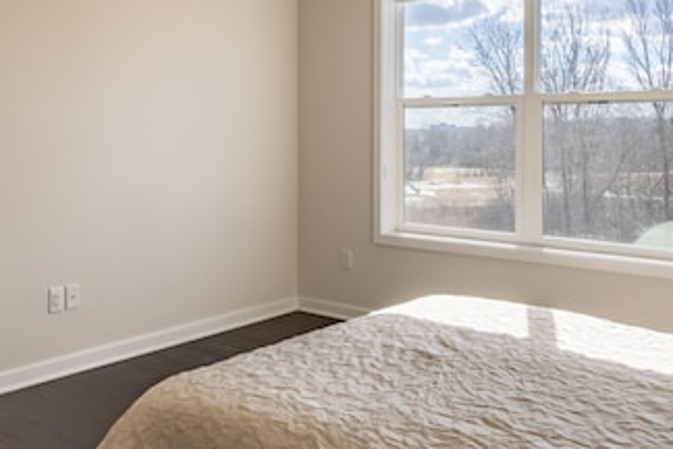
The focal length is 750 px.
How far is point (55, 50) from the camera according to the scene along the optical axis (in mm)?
3326

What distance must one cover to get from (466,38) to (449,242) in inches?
45.3

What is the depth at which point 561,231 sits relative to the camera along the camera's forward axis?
13.2 feet

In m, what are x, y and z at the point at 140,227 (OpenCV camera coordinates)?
(-1.04, 0.02, 3.85)

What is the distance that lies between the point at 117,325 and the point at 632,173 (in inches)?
105

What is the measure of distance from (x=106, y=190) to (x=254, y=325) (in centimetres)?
132

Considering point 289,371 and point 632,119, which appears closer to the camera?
point 289,371

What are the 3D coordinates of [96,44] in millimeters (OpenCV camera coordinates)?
(-1180, -883, 3517)

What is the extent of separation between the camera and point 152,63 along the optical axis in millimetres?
3821

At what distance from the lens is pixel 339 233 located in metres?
4.68

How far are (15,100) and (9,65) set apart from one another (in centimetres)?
16

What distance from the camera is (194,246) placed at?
4.18 m

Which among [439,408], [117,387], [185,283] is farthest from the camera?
[185,283]

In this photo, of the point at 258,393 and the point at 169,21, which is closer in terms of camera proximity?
the point at 258,393

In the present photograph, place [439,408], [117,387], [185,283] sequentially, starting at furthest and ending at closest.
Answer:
[185,283] > [117,387] > [439,408]

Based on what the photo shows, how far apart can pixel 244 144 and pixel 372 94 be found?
0.82 meters

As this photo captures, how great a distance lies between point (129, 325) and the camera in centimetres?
384

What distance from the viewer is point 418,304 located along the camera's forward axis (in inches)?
105

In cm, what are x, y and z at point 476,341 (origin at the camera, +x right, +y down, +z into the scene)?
(38, 32, 216)

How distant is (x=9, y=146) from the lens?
319 cm

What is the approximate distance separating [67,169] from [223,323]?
141cm

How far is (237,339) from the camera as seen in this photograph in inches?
165

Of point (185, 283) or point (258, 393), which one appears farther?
point (185, 283)
